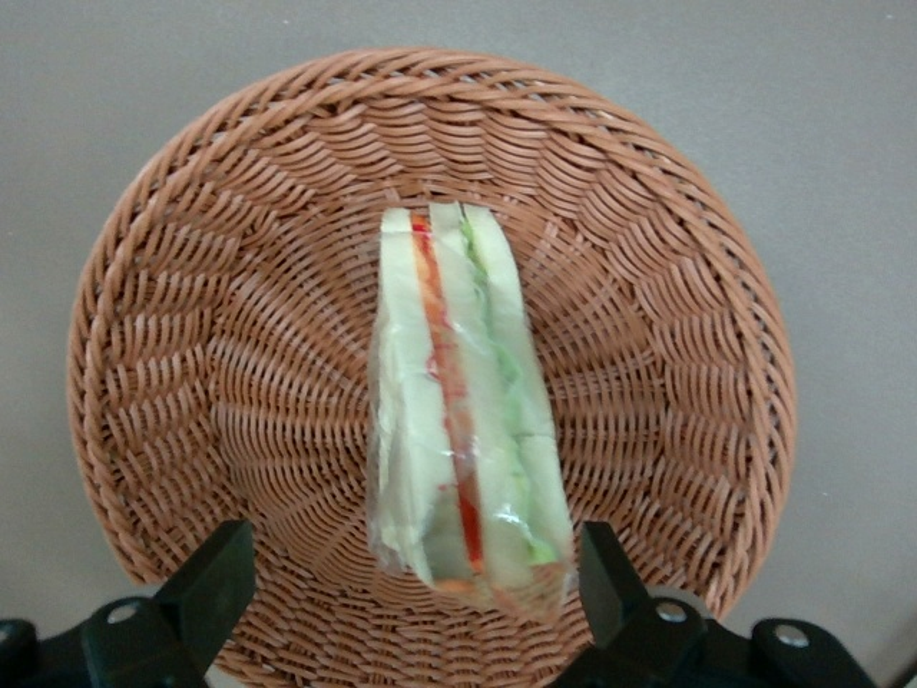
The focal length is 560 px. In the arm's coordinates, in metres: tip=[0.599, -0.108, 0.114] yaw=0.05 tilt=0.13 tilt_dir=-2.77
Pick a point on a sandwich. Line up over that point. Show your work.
Sandwich: at (459, 432)
Where the gripper would land: (422, 526)
Gap right in the picture ≈ 0.010 m
Gap up in the picture ≈ 0.027 m
Picture right, in the arm's axes = (cos(yaw), sin(yaw)) = (cos(0.05), sin(0.05)) = (0.999, 0.050)
Picture up, in the arm's axes = (-sin(yaw), cos(yaw)) = (-0.050, 0.999)
Move = gap right × picture right + gap up × picture up = 0.010 × (0.999, 0.050) + 0.027 × (-0.050, 0.999) = (0.009, 0.027) m
Target = tip + move = (0.599, -0.108) + (0.009, 0.027) = (0.608, -0.081) m
Length of the move = √(0.009² + 0.027²) = 0.028 m
Lined up to begin with (within 0.02 m)? 0.028 ≥ 0.02, so no
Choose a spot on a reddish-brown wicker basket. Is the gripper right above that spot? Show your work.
Reddish-brown wicker basket: at (145, 288)
Where the gripper would land: (422, 526)
Gap right in the picture ≈ -0.128 m
Gap up in the picture ≈ 0.064 m
Picture right, in the arm's axes = (cos(yaw), sin(yaw)) = (cos(0.05), sin(0.05)) = (0.999, 0.050)
Picture up, in the arm's axes = (-sin(yaw), cos(yaw)) = (-0.050, 0.999)
Move = gap right × picture right + gap up × picture up = -0.128 × (0.999, 0.050) + 0.064 × (-0.050, 0.999) = (-0.131, 0.058) m
Target = tip + move = (0.599, -0.108) + (-0.131, 0.058) = (0.468, -0.050) m
Length of the move = √((-0.131)² + 0.058²) = 0.143 m
Lined up (within 0.02 m)? 0.143 ≥ 0.02, so no
